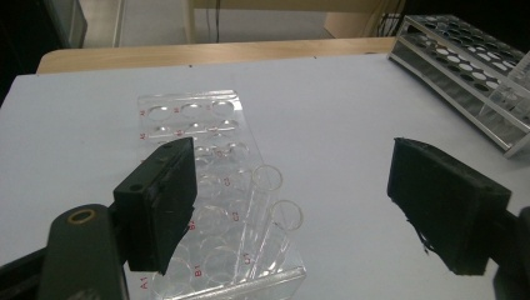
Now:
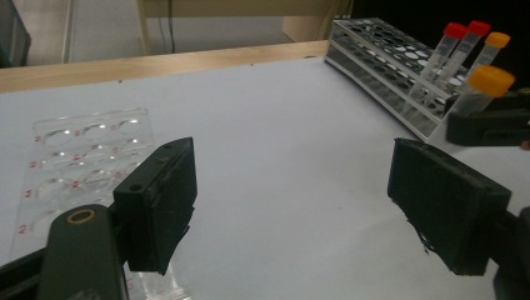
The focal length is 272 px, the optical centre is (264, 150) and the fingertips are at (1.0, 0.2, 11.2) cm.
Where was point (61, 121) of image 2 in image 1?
[159, 98]
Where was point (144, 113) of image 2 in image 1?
[233, 95]
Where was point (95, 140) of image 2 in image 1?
[193, 118]
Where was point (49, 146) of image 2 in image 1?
[153, 121]
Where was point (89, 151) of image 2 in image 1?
[188, 128]
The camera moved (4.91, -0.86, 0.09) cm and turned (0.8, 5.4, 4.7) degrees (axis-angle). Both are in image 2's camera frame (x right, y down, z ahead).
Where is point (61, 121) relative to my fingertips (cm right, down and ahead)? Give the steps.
Match in image 1: (159, 98)
Lens distortion: small
Without the rotation = (159, 98) rotated by (-0.8, -5.4, -4.7) degrees = (125, 110)
Shift in x = 125 − 61 = 64 px
Pixels from centre = 125 − 264 = -139 px
Depth = (focal length × move right − pixels from centre × move ahead) ÷ shift = (272 × 4.91 − (-139) × 0.09) ÷ 64 = (1335.52 − (-12.51)) ÷ 64 = 1348.03 ÷ 64 = 21.1 cm
Right of the camera ≈ -15.9 cm
Down from the camera ≈ -2.2 cm
From the fingertips = (right, down, depth) − fingertips = (-15.9, -2.2, 21.1) − (1.0, 0.2, 11.2) = (-16.9, -2.4, 9.9) cm
Between the fingers? no
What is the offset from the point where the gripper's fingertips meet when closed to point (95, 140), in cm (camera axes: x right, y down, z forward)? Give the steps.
Match in image 1: (193, 118)
Lens distortion: small
Without the rotation = (193, 118) rotated by (-0.8, -5.4, -4.7) degrees = (163, 128)
Shift in x = 163 − 95 = 68 px
Pixels from centre = 163 − 264 = -101 px
Depth = (focal length × move right − pixels from centre × move ahead) ÷ shift = (272 × 4.91 − (-101) × 0.09) ÷ 68 = (1335.52 − (-9.09)) ÷ 68 = 1344.61 ÷ 68 = 19.8 cm
Right of the camera = (x − centre x) × depth ÷ focal length = (95 − 264) × 19.8 ÷ 272 = -12.3 cm
Down from the camera = (y − centre y) × depth ÷ focal length = (140 − 150) × 19.8 ÷ 272 = -0.7 cm
From the fingertips = (right, down, depth) − fingertips = (-12.3, -0.7, 19.8) − (1.0, 0.2, 11.2) = (-13.3, -0.9, 8.6) cm
Between the fingers? no
